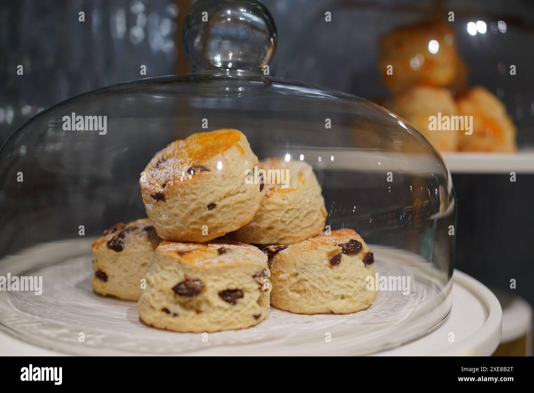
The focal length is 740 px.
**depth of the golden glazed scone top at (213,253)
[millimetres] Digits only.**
343

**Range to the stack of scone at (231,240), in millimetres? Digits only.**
367

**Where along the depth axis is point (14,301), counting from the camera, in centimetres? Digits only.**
36.8

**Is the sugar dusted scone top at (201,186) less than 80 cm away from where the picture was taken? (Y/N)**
Y

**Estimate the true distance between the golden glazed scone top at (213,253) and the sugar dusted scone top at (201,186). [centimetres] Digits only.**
3.2

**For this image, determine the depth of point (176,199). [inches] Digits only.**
13.8

